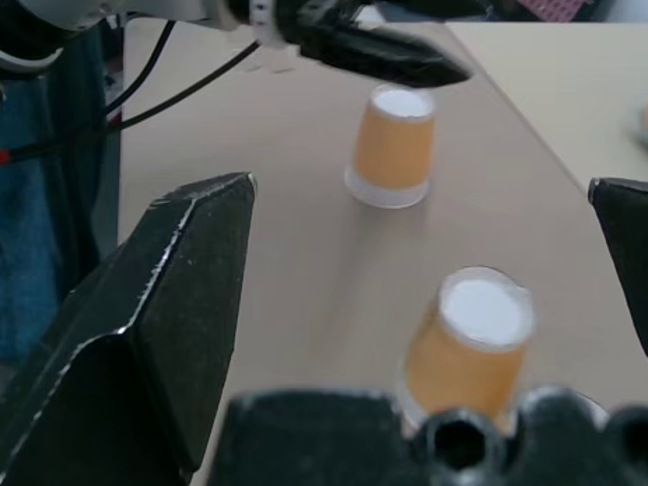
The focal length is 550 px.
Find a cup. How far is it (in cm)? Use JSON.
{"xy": [386, 177], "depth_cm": 43.7}
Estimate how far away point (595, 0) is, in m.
0.94
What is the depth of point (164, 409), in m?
0.06
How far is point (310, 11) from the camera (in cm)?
29.3
